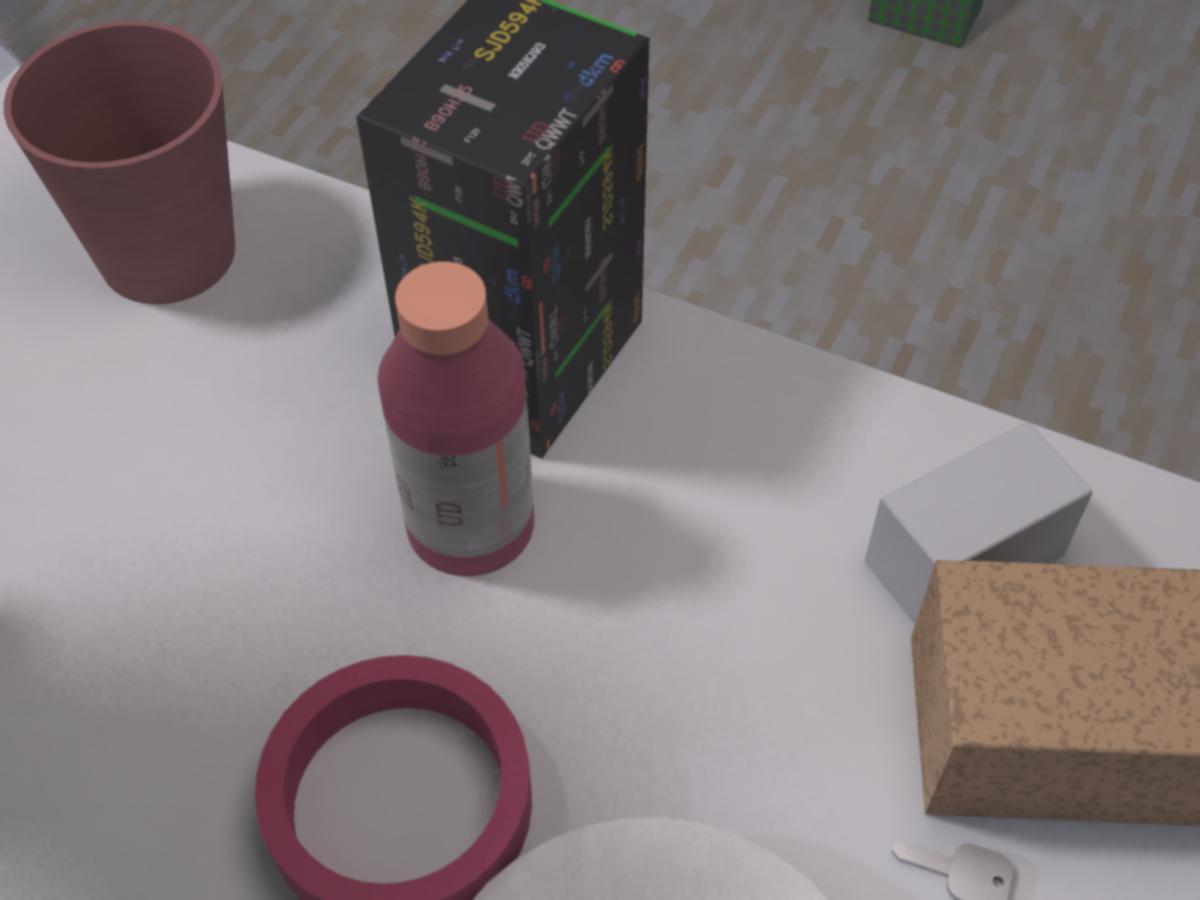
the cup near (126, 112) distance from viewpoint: 695 millimeters
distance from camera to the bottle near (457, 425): 540 millimeters
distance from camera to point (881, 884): 547 millimeters
